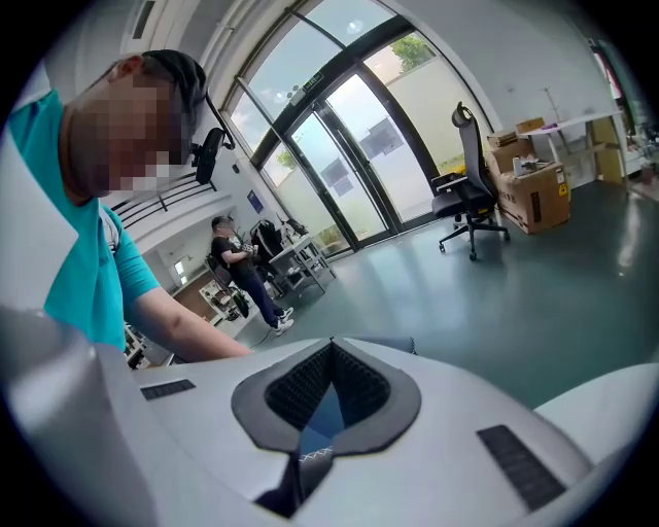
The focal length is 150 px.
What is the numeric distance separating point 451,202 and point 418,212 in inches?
44.08

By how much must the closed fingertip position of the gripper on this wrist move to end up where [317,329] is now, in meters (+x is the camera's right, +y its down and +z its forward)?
(-0.137, 0.653, 1.463)

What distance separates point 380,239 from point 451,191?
1429mm

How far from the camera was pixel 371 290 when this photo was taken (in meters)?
1.609

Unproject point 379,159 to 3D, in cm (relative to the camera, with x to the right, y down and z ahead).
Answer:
(67.3, -146.2, 188.7)

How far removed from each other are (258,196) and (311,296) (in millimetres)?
2243

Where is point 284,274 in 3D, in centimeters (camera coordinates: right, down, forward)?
(-78.0, 18.4, 253.9)

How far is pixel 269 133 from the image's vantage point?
223.4 centimetres

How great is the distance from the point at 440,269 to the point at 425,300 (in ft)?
1.207

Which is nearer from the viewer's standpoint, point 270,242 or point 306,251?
point 306,251

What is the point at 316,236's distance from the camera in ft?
10.493

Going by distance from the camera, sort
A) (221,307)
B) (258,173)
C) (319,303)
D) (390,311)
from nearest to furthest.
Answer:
(390,311) → (319,303) → (258,173) → (221,307)

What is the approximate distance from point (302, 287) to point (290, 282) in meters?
0.230

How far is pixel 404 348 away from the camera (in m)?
0.430

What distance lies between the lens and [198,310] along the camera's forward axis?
5429mm

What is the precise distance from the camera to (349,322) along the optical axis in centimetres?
138.6

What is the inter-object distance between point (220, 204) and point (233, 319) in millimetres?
4549

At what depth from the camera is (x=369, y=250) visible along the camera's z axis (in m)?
2.567

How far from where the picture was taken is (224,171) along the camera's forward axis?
283.2cm

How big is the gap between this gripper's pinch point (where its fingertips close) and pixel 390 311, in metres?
1.245

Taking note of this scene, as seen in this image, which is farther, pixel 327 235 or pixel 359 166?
pixel 327 235

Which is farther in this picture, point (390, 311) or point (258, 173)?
point (258, 173)

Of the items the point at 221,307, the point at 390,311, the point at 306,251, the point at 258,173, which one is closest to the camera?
the point at 390,311

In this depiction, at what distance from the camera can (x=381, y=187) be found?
82.53 inches

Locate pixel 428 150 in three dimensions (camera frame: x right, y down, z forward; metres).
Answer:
(1.240, -1.434, 1.528)

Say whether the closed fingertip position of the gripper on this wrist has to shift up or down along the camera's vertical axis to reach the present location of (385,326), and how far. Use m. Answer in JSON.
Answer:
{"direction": "down", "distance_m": 0.429}

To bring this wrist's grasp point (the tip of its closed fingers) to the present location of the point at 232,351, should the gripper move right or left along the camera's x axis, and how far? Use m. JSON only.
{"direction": "left", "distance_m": 0.232}
